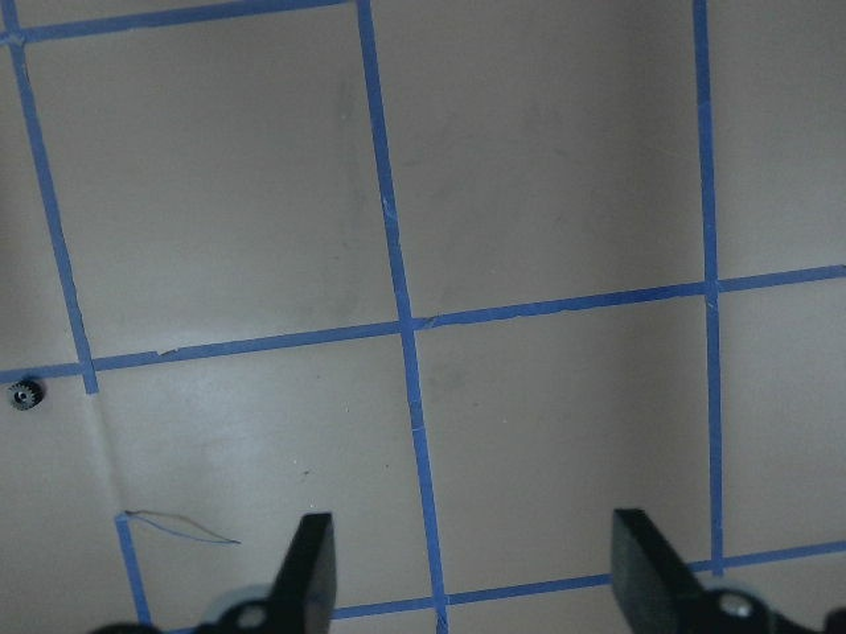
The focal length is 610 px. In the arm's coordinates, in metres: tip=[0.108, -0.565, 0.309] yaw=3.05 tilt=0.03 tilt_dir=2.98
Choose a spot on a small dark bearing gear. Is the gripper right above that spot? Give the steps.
Small dark bearing gear: at (24, 395)
Where the gripper would land: (429, 345)
Gap right in the picture ≈ -0.311 m
Gap up in the picture ≈ -0.030 m
Picture right, in the arm's axes = (cos(yaw), sin(yaw)) = (cos(3.05), sin(3.05)) = (-0.996, 0.091)
Picture up, in the arm's axes = (-sin(yaw), cos(yaw)) = (-0.091, -0.996)
Move = gap right · picture right + gap up · picture up = -0.311 · (-0.996, 0.091) + (-0.030) · (-0.091, -0.996) = (0.312, 0.002) m
New position = tip + move = (0.108, -0.565) + (0.312, 0.002) = (0.420, -0.563) m
Length of the move = √(0.312² + 0.002²) = 0.312 m
Lined up (within 0.02 m)? 0.312 ≥ 0.02, so no
